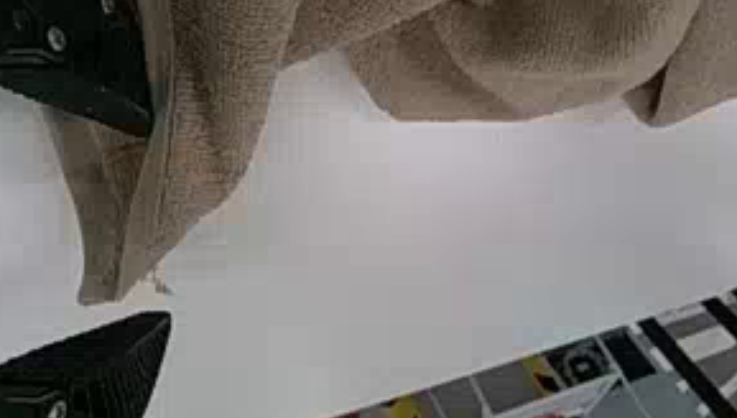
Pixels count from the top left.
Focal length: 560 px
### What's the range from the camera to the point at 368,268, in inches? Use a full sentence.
The z-distance from the camera to the point at 368,268 is 13.0 in.

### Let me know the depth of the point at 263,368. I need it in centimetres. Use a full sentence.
The estimated depth of the point at 263,368 from the camera is 36.3 cm.

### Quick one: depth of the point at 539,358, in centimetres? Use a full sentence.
Measured from the camera, the point at 539,358 is 235.2 cm away.

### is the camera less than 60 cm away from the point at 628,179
Yes.

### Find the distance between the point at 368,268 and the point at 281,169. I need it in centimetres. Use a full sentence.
The 3D distance between the point at 368,268 and the point at 281,169 comes to 10.3 cm.

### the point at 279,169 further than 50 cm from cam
No.

